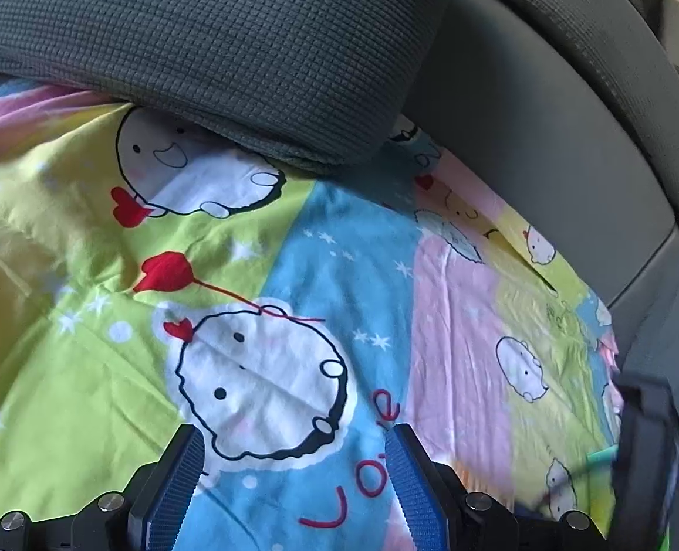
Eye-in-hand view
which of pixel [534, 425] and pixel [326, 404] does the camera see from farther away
pixel [534, 425]
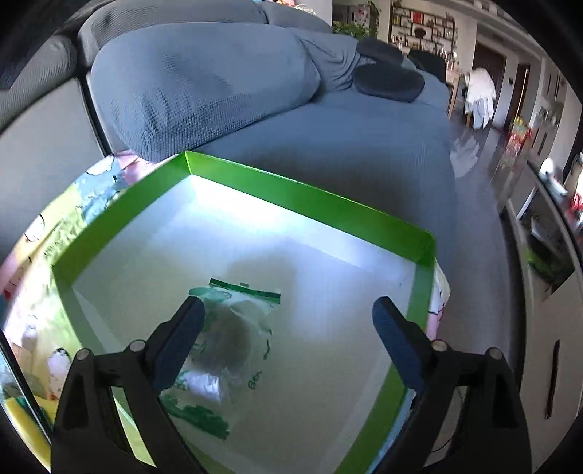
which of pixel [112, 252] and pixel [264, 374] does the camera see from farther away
pixel [112, 252]
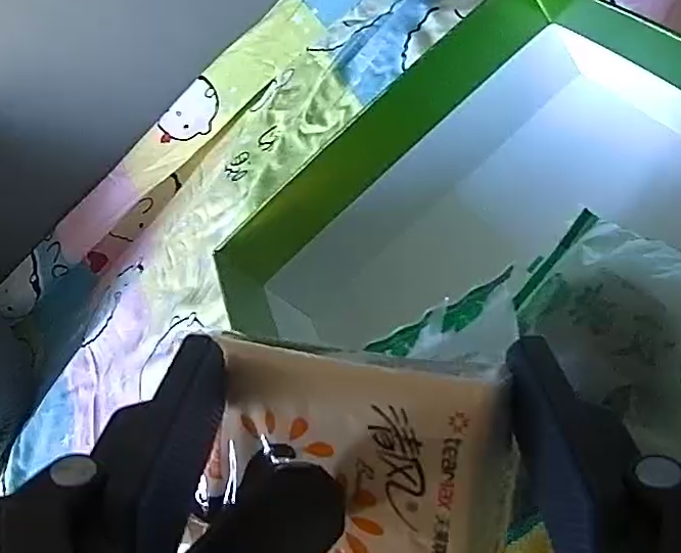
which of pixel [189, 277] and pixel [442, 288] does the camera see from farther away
pixel [189, 277]
